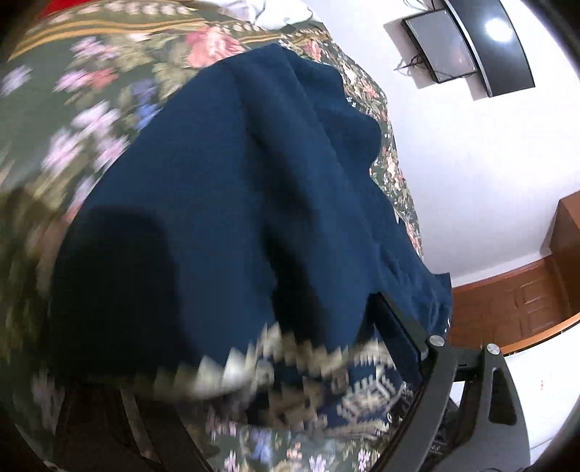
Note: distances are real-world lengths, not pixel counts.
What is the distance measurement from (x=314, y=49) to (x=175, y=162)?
36.4 cm

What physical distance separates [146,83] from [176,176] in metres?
0.057

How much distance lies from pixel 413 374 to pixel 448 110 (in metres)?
1.477

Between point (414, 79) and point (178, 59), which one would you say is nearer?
point (178, 59)

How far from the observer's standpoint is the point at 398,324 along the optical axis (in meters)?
0.083

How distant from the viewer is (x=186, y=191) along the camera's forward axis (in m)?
0.069

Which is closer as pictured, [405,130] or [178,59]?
[178,59]

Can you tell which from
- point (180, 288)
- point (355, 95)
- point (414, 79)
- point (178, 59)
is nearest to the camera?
point (180, 288)

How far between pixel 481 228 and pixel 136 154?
215.3cm

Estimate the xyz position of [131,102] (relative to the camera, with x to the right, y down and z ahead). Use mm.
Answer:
(-68, -55, 63)

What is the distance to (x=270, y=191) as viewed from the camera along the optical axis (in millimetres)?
90

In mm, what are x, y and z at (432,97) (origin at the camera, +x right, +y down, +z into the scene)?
(818, -794, 920)

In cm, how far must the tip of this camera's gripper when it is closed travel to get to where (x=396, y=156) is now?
60.0

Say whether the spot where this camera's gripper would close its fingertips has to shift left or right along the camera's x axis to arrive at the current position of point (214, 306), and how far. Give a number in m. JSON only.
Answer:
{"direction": "left", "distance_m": 0.026}

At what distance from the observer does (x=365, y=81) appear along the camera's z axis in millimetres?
443

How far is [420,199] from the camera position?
1448mm

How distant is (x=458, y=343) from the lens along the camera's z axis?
1.377 meters

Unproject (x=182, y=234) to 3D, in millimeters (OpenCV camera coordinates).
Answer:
(-36, 0, 66)

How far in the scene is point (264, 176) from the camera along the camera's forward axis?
0.090m

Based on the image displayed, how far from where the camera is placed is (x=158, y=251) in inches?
2.39

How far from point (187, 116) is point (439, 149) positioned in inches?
60.55

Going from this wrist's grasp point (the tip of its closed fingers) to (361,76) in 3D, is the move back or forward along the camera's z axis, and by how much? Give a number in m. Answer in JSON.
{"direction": "forward", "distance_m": 0.306}

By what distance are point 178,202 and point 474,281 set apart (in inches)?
105.22

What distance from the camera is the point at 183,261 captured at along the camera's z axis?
0.215 ft

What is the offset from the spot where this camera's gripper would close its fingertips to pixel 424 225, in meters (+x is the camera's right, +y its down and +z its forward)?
(1.092, -0.099, 1.464)

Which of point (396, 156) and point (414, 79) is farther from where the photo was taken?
point (414, 79)

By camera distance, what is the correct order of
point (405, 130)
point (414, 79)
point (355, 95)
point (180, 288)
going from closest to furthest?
point (180, 288) → point (355, 95) → point (414, 79) → point (405, 130)
